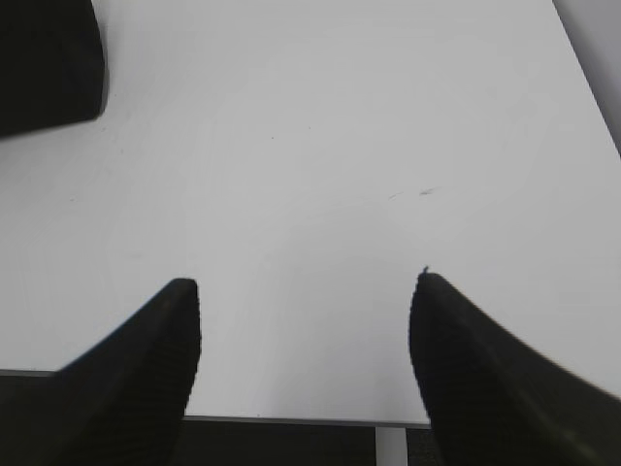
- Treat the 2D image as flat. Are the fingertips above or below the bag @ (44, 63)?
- below
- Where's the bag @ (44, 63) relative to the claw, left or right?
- left
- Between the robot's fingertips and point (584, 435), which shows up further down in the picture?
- point (584, 435)
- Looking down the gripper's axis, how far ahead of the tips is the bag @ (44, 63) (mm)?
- roughly 308mm
